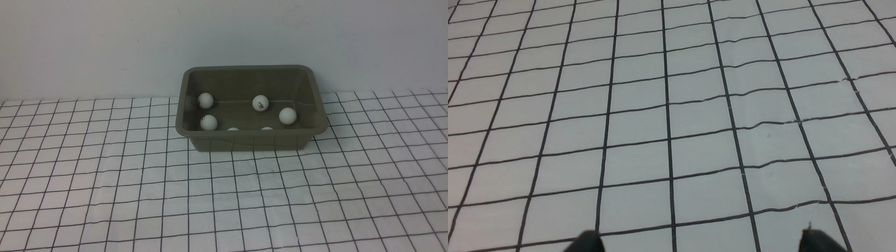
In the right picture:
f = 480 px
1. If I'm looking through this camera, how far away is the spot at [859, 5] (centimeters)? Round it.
Around 44 centimeters.
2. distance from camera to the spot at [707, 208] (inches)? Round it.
Roughly 12 inches from the viewpoint.
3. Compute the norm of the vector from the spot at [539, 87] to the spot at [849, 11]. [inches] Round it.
Roughly 11 inches in a straight line.
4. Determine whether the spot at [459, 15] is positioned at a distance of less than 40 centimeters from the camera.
no
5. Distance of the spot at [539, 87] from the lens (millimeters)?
Depth: 417 millimeters.
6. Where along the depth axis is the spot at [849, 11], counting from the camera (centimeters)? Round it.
About 44 centimeters from the camera.
